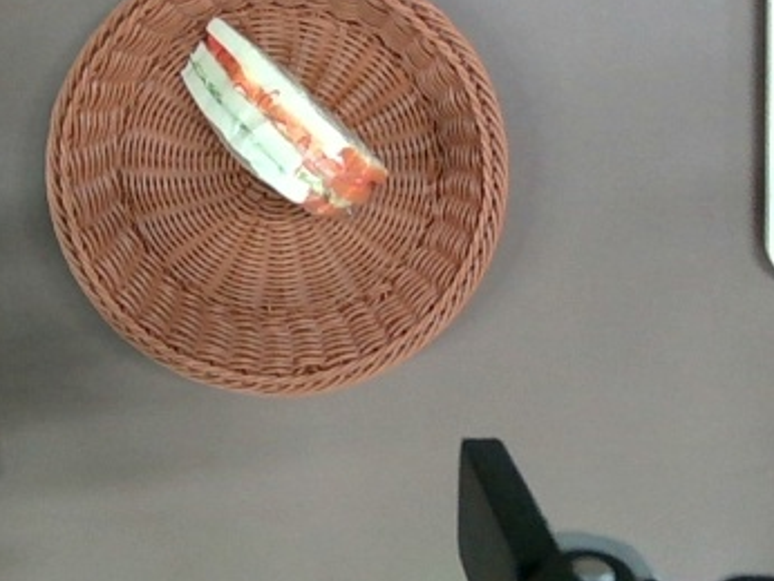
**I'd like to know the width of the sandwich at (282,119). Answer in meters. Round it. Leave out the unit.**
0.06

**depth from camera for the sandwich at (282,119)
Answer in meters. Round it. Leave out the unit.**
0.52

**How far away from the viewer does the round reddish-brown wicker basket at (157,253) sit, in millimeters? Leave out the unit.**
599

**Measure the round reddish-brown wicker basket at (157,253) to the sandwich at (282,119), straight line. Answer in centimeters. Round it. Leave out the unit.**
15

